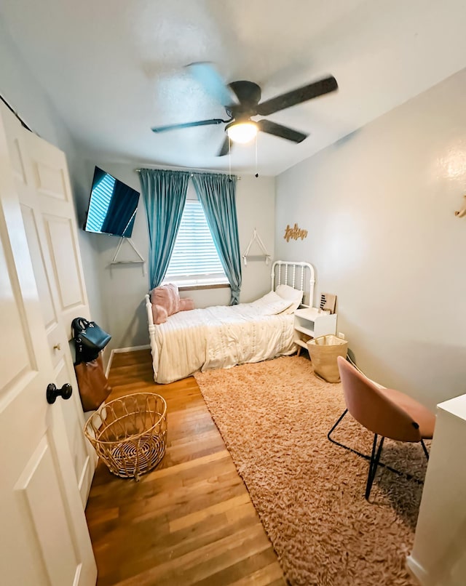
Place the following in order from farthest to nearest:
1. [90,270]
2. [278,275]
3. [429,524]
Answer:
1. [278,275]
2. [90,270]
3. [429,524]

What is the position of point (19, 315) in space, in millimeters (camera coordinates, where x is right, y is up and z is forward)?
(-652, -68, 706)

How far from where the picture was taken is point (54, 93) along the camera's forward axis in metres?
1.68

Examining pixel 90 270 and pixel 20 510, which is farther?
pixel 90 270

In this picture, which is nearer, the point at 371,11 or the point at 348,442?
the point at 371,11

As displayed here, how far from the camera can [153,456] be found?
1610mm

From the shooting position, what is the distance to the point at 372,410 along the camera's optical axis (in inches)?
49.1

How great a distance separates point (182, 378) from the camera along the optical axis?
267cm

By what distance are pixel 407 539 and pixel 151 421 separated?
1774 mm

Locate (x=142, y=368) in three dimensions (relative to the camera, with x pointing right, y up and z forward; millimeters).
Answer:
(-1147, -954, 2930)

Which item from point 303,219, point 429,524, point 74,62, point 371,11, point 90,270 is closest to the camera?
point 429,524

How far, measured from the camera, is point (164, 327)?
2631 mm

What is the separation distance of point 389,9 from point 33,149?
74.8 inches

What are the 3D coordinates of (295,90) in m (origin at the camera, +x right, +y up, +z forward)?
(0.39, 1.26, 1.44)

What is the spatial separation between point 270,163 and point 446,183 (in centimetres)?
209

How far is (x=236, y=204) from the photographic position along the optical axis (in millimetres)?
3670

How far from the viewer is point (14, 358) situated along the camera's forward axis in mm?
662

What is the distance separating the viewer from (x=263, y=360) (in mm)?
2969

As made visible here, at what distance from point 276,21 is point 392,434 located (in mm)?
2224

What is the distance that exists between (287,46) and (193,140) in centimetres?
130

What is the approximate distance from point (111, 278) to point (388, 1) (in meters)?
3.44

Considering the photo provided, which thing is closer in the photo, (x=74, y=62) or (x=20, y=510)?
(x=20, y=510)

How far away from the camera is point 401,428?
1184 mm
